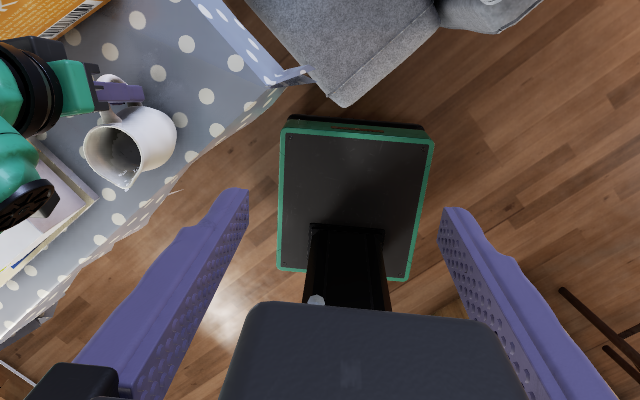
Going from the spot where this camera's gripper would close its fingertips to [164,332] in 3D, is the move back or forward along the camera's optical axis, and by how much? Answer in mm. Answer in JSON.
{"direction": "back", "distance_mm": 80}

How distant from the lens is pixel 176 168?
51.6cm

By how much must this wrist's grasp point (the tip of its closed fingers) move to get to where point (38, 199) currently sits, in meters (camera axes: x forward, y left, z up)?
(0.068, 0.179, 0.007)

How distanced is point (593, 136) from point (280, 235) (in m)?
1.00

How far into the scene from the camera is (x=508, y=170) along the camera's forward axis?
1.26 metres

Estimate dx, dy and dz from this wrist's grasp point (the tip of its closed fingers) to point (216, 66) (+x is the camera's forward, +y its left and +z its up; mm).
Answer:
(293, 131, 163)

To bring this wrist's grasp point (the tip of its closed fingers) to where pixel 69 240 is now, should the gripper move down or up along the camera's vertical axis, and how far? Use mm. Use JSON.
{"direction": "down", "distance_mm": 52}

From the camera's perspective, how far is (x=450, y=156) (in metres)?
1.26

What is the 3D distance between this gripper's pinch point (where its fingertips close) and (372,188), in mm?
898

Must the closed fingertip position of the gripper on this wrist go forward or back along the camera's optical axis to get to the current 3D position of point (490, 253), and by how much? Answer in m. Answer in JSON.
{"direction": "back", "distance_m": 0.040}

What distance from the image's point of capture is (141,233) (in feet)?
4.71

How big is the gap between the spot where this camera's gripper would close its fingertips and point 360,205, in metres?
0.92

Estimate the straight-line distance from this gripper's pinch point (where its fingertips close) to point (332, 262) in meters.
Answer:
0.79

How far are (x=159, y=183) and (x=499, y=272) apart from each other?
1.608ft

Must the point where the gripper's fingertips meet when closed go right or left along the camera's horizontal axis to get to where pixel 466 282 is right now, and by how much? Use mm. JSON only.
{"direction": "right", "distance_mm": 37}

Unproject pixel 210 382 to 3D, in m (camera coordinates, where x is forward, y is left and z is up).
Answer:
(1.722, 0.479, -0.798)

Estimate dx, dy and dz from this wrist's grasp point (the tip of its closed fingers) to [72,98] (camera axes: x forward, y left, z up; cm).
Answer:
(13.2, 19.9, 8.4)

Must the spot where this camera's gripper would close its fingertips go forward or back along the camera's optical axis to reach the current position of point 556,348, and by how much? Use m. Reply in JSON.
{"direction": "back", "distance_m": 0.078}

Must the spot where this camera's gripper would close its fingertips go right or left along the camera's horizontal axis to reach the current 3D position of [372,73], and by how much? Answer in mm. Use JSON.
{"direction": "right", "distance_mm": 84}

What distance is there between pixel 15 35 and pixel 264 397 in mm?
493
